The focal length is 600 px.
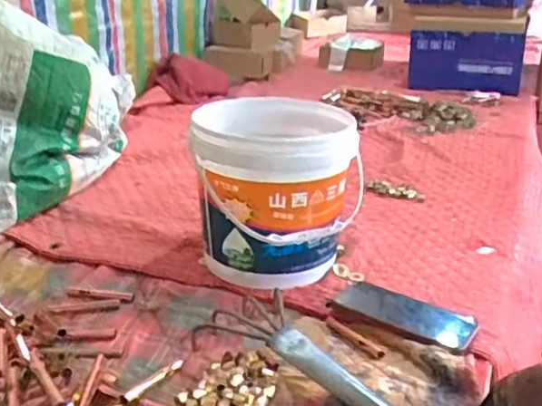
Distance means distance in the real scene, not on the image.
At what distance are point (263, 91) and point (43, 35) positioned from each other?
1.206m

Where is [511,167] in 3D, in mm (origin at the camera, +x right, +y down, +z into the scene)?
(480, -72, 1170)

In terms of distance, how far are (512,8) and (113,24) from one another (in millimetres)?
1109

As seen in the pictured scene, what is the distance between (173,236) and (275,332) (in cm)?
35.1

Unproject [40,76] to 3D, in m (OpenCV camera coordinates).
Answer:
(-0.363, -0.200, 0.955)

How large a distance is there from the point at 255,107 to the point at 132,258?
0.281 metres

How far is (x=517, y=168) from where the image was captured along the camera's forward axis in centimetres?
117.0

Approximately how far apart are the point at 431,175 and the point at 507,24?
0.807 m

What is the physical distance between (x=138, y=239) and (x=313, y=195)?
1.031 ft

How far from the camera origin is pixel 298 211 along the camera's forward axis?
724 mm

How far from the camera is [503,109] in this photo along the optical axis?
1.673 meters

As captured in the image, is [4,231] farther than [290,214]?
Yes

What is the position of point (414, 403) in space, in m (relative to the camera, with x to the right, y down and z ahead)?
(0.136, 0.191, 0.561)

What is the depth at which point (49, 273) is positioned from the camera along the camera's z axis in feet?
2.761

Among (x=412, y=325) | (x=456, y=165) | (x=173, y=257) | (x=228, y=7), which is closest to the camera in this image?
(x=412, y=325)

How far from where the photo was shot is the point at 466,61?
1.688 m

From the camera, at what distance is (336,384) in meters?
0.559

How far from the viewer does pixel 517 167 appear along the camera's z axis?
117.7 centimetres

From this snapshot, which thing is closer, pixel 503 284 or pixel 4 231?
pixel 503 284

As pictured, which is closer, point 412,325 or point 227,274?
point 412,325

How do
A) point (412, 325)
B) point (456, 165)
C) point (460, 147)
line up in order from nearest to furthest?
point (412, 325)
point (456, 165)
point (460, 147)

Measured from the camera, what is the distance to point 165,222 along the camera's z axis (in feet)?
3.171

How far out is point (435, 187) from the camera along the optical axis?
1091 mm
